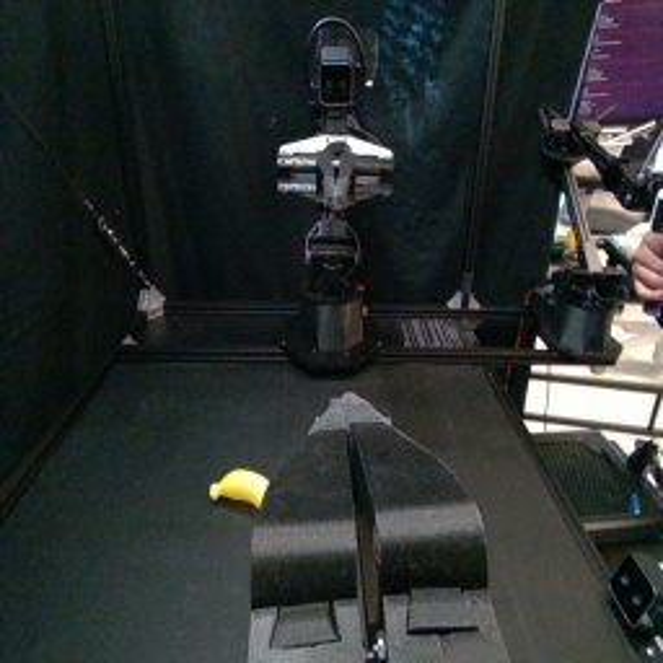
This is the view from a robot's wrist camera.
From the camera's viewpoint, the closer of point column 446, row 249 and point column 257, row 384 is point column 257, row 384.
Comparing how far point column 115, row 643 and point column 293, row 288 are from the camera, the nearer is point column 115, row 643.
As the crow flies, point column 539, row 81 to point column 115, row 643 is one thousand eighty-four millimetres.
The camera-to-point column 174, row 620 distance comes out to four hundred twenty-two millimetres.
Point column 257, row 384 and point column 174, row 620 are three hundred sixty-four millimetres apart.
